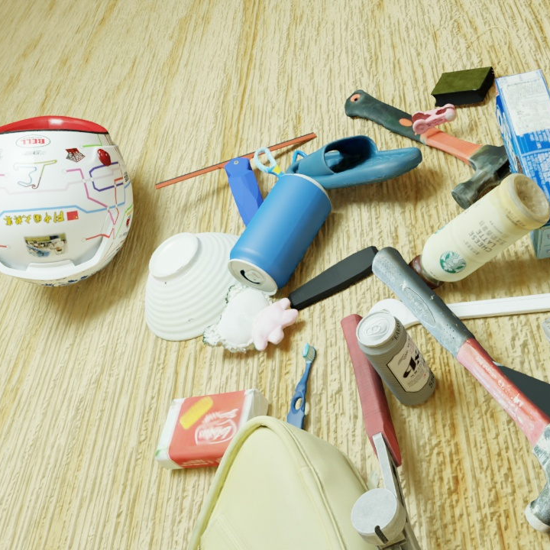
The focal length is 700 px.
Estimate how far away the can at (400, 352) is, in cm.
65.5
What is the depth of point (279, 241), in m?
0.838
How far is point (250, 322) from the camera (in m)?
0.804
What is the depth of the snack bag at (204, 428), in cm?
75.0
